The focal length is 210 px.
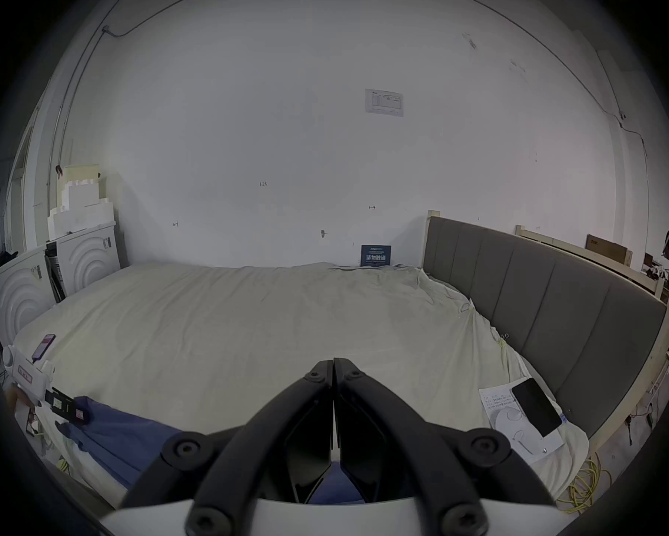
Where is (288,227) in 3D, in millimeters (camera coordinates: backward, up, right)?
(-1159, 226, -261)

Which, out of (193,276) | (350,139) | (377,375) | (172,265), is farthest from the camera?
(172,265)

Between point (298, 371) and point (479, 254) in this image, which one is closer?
point (298, 371)

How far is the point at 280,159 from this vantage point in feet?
3.417

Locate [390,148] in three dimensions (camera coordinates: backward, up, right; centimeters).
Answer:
(-103.7, 67.1, 31.4)

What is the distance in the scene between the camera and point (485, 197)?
44.13 inches

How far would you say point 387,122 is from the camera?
987 mm

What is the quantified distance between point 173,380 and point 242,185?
3.420 ft

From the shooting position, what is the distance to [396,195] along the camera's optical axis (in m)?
1.120

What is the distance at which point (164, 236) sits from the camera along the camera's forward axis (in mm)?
1133

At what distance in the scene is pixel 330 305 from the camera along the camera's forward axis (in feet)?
2.338

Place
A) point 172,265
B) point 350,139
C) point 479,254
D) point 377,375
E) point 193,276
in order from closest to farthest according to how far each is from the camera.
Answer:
point 377,375
point 479,254
point 193,276
point 350,139
point 172,265

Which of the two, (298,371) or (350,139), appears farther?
(350,139)

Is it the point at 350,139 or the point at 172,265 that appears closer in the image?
the point at 350,139

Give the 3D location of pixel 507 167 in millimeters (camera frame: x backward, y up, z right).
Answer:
(-1047, 720, 1223)

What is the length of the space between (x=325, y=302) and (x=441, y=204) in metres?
0.943

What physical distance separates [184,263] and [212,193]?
0.514m

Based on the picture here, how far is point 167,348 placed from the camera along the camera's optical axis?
1.415 ft

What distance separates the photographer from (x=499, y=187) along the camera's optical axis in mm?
1096

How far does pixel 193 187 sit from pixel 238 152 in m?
0.356

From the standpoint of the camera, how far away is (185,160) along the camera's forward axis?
993 mm

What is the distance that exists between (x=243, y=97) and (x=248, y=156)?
15.54 inches

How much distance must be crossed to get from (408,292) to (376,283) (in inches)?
6.39
